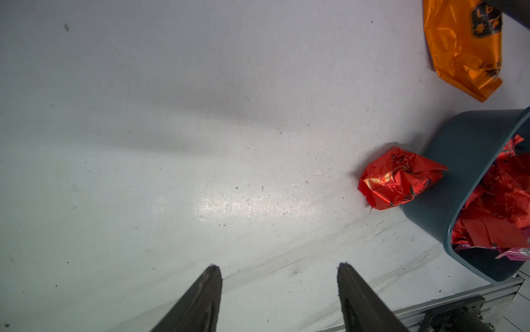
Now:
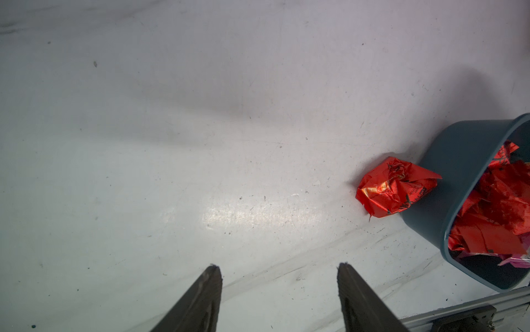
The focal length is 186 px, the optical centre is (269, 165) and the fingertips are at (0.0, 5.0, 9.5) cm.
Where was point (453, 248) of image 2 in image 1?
[454, 242]
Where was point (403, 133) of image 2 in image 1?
[408, 122]
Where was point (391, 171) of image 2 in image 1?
[395, 162]
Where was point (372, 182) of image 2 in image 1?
[375, 173]
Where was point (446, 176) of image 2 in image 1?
[452, 167]
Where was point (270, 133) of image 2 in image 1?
[269, 118]
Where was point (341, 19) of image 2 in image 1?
out of view
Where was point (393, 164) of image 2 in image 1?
[397, 155]
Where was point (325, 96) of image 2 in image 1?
[330, 79]
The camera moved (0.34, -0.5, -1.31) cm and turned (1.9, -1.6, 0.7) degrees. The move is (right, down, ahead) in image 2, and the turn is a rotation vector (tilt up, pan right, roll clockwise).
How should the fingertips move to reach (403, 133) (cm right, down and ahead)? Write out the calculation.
Same point in image 1: (408, 122)
Lens distortion: small
Without the rotation = (408, 122) rotated by (-1.9, 1.6, -0.7) degrees = (415, 126)
Shift in x = 415 − 403 = 12 px
Pixels from centre = 415 − 269 = 146 px
Depth = (focal length × move right − pixels from centre × move ahead) / shift = (186 × 0.34 − 146 × (-1.31)) / 12 = (63.24 − (-191.26)) / 12 = 254.5 / 12 = 21.2 cm
Right of the camera ≈ 15.4 cm
Down from the camera ≈ -3.4 cm
Offset = (right, down, depth) − fingertips = (15.4, -3.4, 21.2) − (0.0, 5.0, 9.5) = (15.4, -8.4, 11.7) cm
Between the fingers? no
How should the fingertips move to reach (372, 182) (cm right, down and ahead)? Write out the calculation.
Same point in image 1: (375, 173)
Lens distortion: small
Without the rotation = (375, 173) rotated by (-1.9, 1.6, -0.7) degrees = (382, 178)
Shift in x = 382 − 372 = 10 px
Pixels from centre = 382 − 269 = 113 px
Depth = (focal length × move right − pixels from centre × move ahead) / shift = (186 × 0.34 − 113 × (-1.31)) / 10 = (63.24 − (-148.03)) / 10 = 211.27 / 10 = 21.1 cm
Right of the camera = (x − centre x) × depth / focal length = (372 − 269) × 21.1 / 186 = 11.7 cm
Down from the camera = (y − centre y) × depth / focal length = (182 − 165) × 21.1 / 186 = 1.9 cm
Offset = (right, down, depth) − fingertips = (11.7, 1.9, 21.1) − (0.0, 5.0, 9.5) = (11.7, -3.1, 11.6) cm
Between the fingers? no
